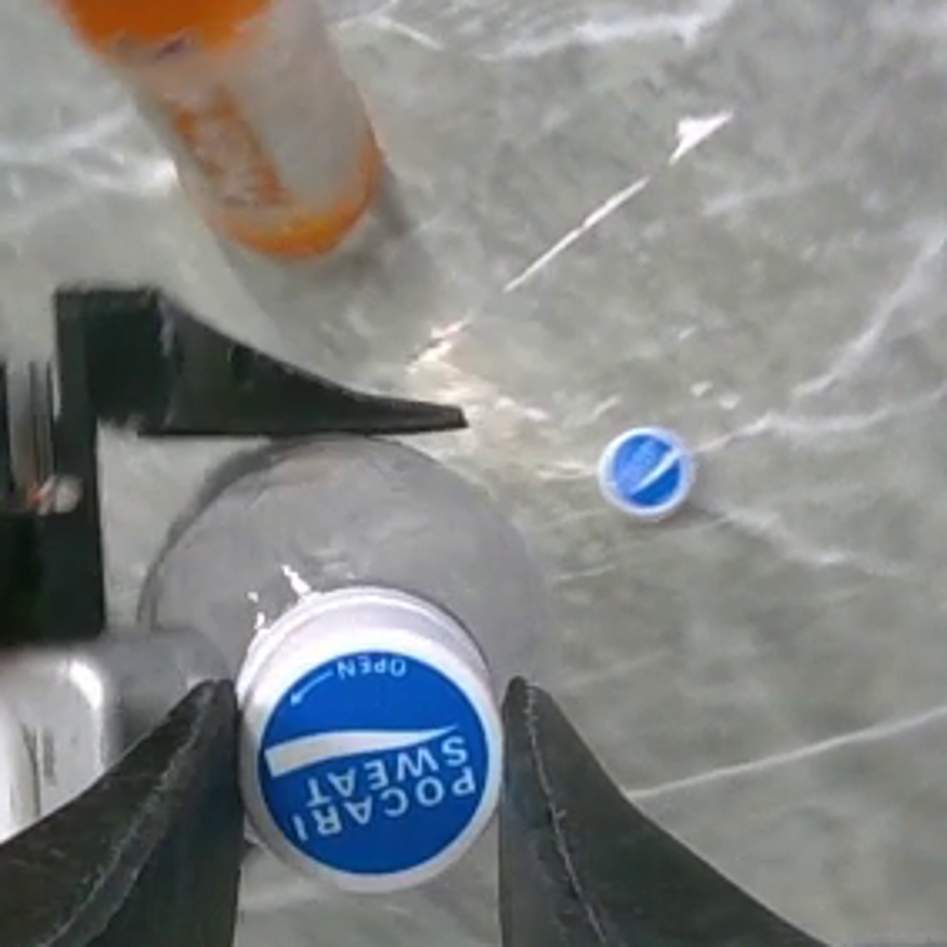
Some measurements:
**Question:** Suppose the lens is sharp at the distance of the white cap at 396,697. Is the small blue cap at 647,470 blurry from being in front of the focus or behind the focus?
**Answer:** behind the focus

**Question:** If a flashlight at the white cap at 396,697 were aimed straight at the small blue cap at 647,470, which way across the photo would its beam point, left or right?
**Answer:** right

